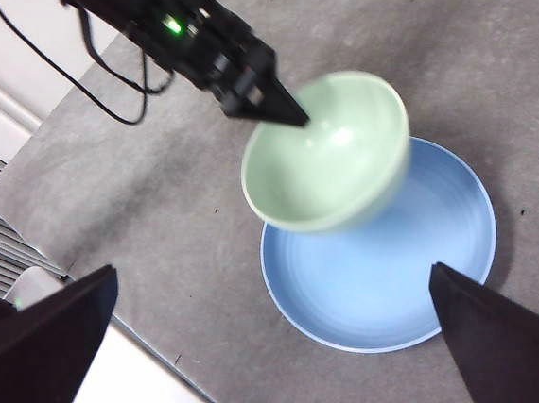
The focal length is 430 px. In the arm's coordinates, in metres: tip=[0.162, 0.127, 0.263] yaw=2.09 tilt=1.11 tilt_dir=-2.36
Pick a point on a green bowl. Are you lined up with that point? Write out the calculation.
Green bowl: pixel (323, 176)
Spot straight below the gripper: below the image
Offset right in the image: about -0.044 m
Offset up in the image: about 0.181 m
Image right, in the arm's axes = (cos(yaw), sin(yaw)) = (cos(2.09), sin(2.09)) = (-0.496, 0.868)
Image up, in the arm's axes = (-sin(yaw), cos(yaw)) = (-0.868, -0.496)
Move = offset right * image right + offset up * image up = -0.044 * (-0.496, 0.868) + 0.181 * (-0.868, -0.496) = (-0.135, -0.128) m
Goal = tip + move = (0.162, 0.127) + (-0.135, -0.128) = (0.027, -0.001) m
Distance to move = sqrt((-0.135)^2 + (-0.128)^2) = 0.186 m
Lined up (within 0.02 m)? 0.186 >= 0.02, so no
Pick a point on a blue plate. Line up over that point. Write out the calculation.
Blue plate: pixel (351, 287)
Spot straight below the gripper: below the image
Offset right in the image: about -0.047 m
Offset up in the image: about 0.099 m
Image right, in the arm's axes = (cos(yaw), sin(yaw)) = (cos(2.09), sin(2.09)) = (-0.496, 0.868)
Image up, in the arm's axes = (-sin(yaw), cos(yaw)) = (-0.868, -0.496)
Move = offset right * image right + offset up * image up = -0.047 * (-0.496, 0.868) + 0.099 * (-0.868, -0.496) = (-0.063, -0.090) m
Goal = tip + move = (0.162, 0.127) + (-0.063, -0.090) = (0.099, 0.037) m
Distance to move = sqrt((-0.063)^2 + (-0.090)^2) = 0.110 m
Lined up before moving (within 0.02 m)? 0.110 >= 0.02, so no
